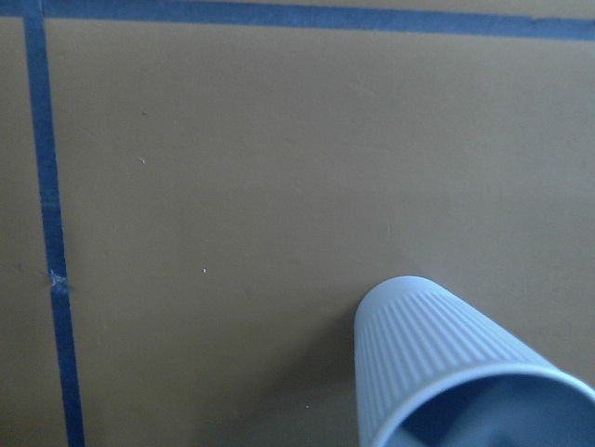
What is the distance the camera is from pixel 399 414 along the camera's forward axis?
125 millimetres

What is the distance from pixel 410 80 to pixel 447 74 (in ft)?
0.059

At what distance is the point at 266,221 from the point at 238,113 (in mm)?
54

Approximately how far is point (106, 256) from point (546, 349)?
243 mm

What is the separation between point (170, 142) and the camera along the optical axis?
0.209 metres

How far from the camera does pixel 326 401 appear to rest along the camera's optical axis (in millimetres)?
245

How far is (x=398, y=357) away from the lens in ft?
0.497

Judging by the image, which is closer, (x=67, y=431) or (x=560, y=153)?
(x=560, y=153)

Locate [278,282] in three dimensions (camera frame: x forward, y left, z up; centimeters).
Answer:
(22.7, 1.0, -3.0)

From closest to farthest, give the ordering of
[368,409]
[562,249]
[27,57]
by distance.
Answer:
[368,409], [27,57], [562,249]

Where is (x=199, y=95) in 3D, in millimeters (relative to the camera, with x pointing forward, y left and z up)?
(204, 46, 62)

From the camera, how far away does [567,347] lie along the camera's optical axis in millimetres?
242

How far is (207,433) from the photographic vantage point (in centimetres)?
24.8

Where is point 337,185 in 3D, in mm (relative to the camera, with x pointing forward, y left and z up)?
(216, -20, 20)

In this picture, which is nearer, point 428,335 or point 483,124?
point 428,335

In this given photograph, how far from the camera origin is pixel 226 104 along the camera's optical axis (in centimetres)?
20.5

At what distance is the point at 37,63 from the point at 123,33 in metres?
0.042

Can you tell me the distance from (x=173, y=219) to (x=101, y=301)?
0.060 metres

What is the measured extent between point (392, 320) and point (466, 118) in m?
0.105

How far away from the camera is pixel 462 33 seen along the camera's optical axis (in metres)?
0.201

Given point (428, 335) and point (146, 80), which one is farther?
point (146, 80)

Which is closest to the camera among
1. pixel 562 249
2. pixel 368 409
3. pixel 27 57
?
pixel 368 409

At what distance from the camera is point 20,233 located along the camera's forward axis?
8.55 inches
